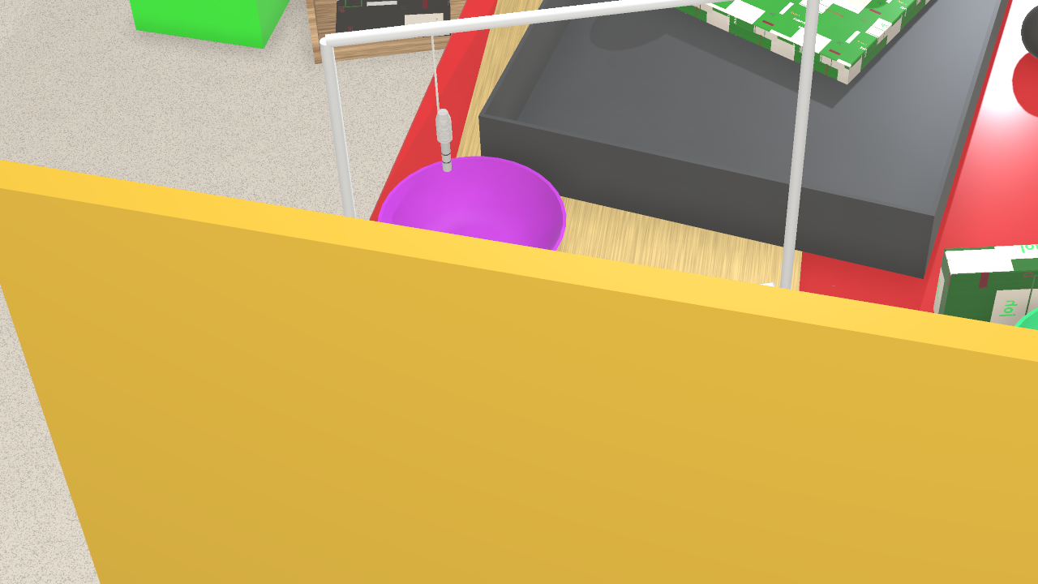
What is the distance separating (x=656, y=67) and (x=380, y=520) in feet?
2.643

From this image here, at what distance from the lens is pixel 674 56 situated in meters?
1.843

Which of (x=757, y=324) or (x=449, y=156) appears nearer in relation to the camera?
(x=757, y=324)

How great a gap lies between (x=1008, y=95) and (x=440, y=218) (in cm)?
54.6

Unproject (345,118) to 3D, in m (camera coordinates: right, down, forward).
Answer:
(-0.285, -0.284, 3.167)

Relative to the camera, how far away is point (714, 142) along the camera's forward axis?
1.758m

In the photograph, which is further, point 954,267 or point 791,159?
point 791,159

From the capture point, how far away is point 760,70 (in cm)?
182.5

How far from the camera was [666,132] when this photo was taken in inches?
69.67

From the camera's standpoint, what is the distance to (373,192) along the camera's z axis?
304.6 centimetres

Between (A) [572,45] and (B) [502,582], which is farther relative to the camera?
(A) [572,45]

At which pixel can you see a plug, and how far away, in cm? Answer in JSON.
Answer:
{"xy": [444, 137], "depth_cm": 133.9}

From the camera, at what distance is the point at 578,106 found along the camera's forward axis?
1.798m

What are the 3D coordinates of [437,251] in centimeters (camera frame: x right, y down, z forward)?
(-4.1, -2.0, 96.3)

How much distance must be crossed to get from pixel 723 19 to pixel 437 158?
31.9 cm

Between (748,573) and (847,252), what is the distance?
0.617 metres

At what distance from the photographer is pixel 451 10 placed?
3.332m

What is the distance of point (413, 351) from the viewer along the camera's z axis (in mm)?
1014
